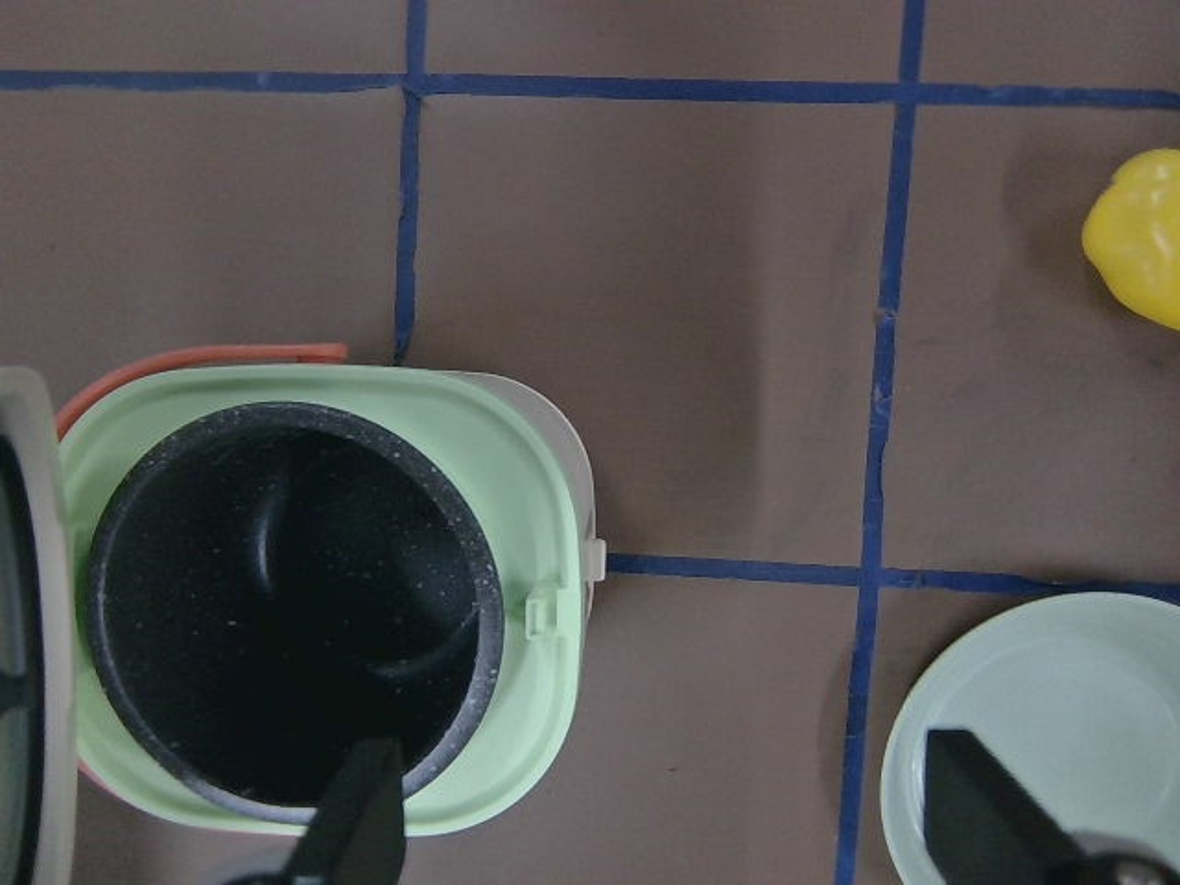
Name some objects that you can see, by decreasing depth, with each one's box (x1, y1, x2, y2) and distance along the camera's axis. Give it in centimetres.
white plate: [881, 594, 1180, 885], 42.9 cm
yellow bell pepper: [1082, 149, 1180, 330], 37.9 cm

